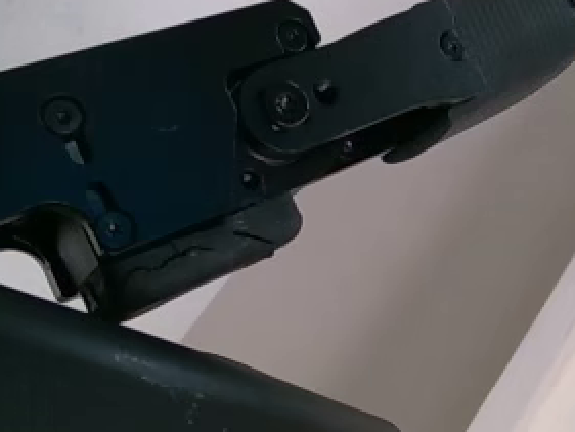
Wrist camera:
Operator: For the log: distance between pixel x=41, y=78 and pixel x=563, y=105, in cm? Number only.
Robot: 100.9
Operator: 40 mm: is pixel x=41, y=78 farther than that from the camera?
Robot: Yes.
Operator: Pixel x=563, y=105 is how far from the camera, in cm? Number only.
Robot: 100.7
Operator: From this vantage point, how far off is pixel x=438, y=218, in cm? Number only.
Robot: 95.6
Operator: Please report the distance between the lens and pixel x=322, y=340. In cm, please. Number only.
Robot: 89.1
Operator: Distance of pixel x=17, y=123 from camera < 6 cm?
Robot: No.
